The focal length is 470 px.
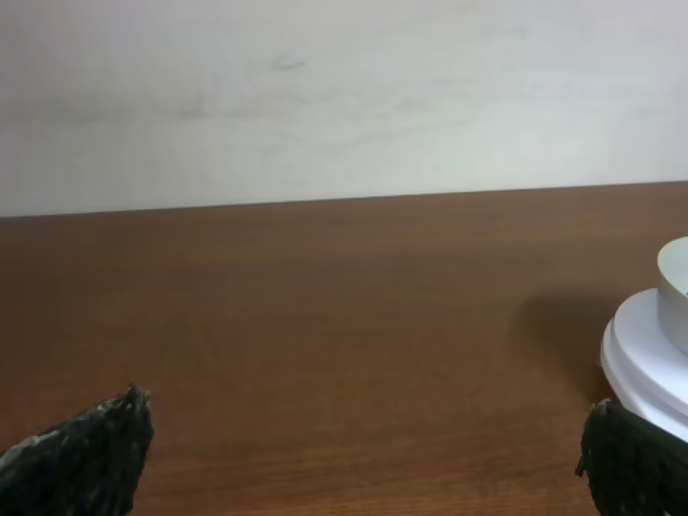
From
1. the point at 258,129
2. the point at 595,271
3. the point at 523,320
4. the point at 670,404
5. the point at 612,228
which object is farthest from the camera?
the point at 258,129

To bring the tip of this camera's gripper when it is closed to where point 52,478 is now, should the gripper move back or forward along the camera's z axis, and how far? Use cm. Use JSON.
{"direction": "back", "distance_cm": 2.6}

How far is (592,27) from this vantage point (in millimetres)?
528

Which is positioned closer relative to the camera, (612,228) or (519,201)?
(612,228)

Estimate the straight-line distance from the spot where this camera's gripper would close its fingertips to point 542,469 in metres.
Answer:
0.22

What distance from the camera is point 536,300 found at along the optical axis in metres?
0.41

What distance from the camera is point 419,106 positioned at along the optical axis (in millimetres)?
572

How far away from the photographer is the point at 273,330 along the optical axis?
396 millimetres

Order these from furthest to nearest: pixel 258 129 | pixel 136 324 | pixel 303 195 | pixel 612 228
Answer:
pixel 303 195 → pixel 258 129 → pixel 612 228 → pixel 136 324

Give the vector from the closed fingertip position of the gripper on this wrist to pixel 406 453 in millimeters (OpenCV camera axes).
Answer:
(33, 86, 186)

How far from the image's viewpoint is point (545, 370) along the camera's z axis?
13.06 inches

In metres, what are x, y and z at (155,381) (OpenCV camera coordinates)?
(-0.138, 0.091, 0.351)

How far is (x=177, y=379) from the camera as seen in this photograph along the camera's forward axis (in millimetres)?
352

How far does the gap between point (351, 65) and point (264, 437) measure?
16.85 inches

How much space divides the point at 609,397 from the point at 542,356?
5.5cm

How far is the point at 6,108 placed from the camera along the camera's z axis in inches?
22.48

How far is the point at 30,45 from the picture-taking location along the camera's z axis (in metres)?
0.54

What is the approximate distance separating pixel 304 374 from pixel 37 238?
0.42 meters

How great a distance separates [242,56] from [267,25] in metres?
0.04

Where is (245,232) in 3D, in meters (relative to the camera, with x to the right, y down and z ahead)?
(-0.114, -0.029, 0.557)

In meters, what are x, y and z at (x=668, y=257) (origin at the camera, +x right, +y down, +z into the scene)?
(0.224, 0.000, 0.305)

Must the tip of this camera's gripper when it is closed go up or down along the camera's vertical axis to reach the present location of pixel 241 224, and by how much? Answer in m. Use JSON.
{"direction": "up", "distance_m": 0.075}

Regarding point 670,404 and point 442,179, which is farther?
point 442,179

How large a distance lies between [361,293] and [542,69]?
1.198 feet

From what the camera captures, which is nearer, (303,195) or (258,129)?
(258,129)

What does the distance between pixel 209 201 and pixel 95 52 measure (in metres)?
0.21

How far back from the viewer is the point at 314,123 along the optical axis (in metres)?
0.58
